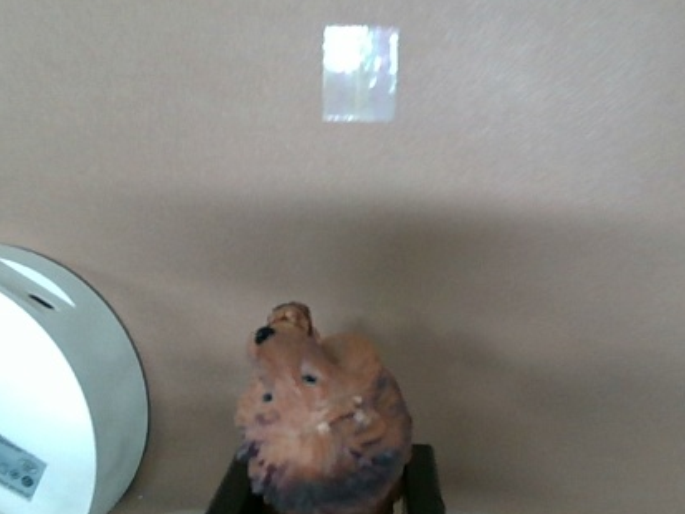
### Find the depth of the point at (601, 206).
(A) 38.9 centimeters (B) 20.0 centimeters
B

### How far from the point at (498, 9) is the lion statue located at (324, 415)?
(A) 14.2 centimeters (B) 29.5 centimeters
A

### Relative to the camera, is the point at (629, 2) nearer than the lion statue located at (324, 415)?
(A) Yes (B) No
B

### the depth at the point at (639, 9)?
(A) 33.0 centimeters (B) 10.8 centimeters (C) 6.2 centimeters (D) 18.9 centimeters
D

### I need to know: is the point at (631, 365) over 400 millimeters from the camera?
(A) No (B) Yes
A

